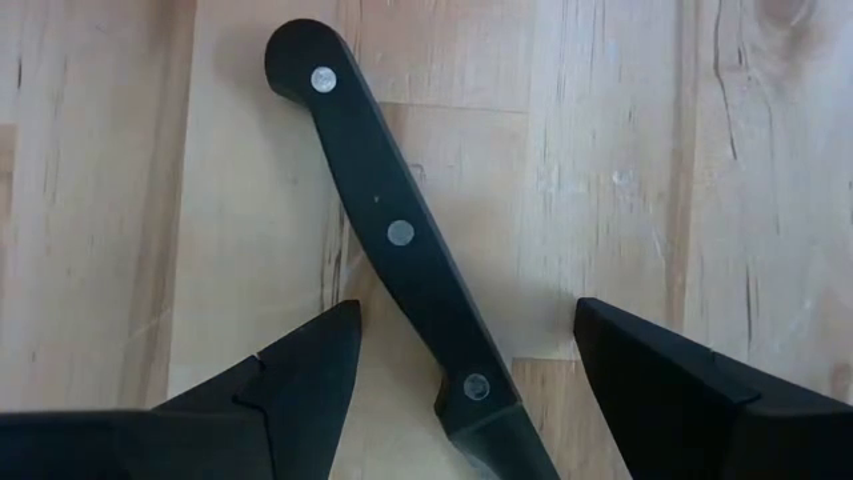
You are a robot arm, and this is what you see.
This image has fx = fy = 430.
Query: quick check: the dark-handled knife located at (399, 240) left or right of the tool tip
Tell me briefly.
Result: The dark-handled knife located at (399, 240)? left.
